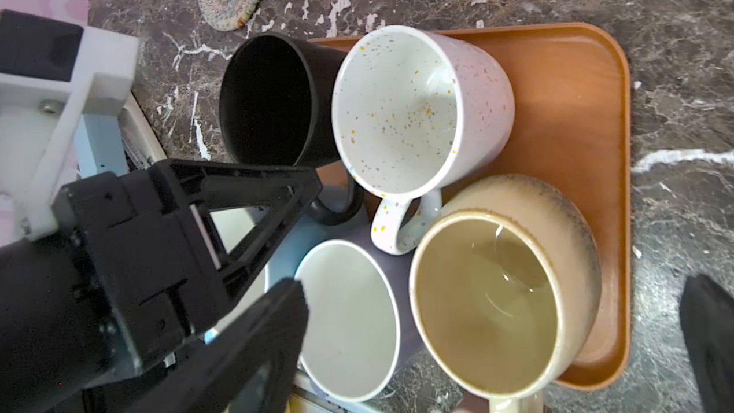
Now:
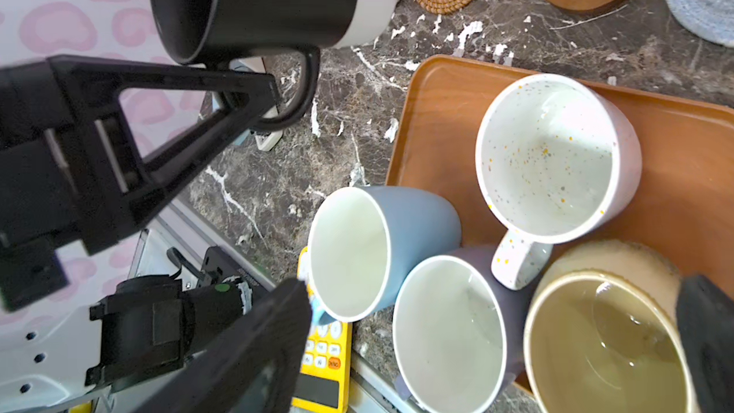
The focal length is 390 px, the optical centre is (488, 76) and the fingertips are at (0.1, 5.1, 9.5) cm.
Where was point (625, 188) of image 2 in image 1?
[492, 124]
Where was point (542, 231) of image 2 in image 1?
[411, 188]
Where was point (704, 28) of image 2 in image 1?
out of view
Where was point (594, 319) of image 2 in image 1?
[498, 259]
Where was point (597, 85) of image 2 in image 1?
[461, 32]
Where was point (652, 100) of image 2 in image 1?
[515, 34]
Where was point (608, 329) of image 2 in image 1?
[513, 265]
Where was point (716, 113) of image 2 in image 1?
[572, 31]
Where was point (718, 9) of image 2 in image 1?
out of view
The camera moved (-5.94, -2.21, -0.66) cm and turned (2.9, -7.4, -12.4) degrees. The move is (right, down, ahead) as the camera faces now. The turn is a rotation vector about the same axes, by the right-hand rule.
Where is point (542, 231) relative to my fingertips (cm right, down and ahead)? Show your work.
Same point in image 1: (411, 188)
Lens distortion: small
Corrected for the turn = (411, 188) rotated by (-2.9, 7.4, 12.4) degrees = (437, 193)
Disparity in x = 437 - 542 = -105 px
Pixels from centre = 437 - 488 = -51 px
Depth = (focal length * move right - pixels from centre * move ahead) / disparity = (390 * (-5.94) - (-51) * (-0.66)) / (-105) = (-2316.6 - 33.66) / (-105) = -2350.26 / (-105) = 22.4 cm
Right of the camera: about 3.1 cm
Down from the camera: about 8.3 cm
Offset = (right, down, depth) - fingertips = (3.1, 8.3, 22.4) - (0.1, 5.1, 9.5) = (3.0, 3.2, 12.9) cm
Between the fingers? no
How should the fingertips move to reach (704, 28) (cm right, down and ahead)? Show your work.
Same point in image 1: out of view, so can't triangulate
Depth: about 27.8 cm
Right of the camera: about 15.4 cm
Down from the camera: about -3.2 cm
Offset = (right, down, depth) - fingertips = (15.4, -3.2, 27.8) - (0.1, 5.1, 9.5) = (15.3, -8.3, 18.3) cm
Between the fingers? no
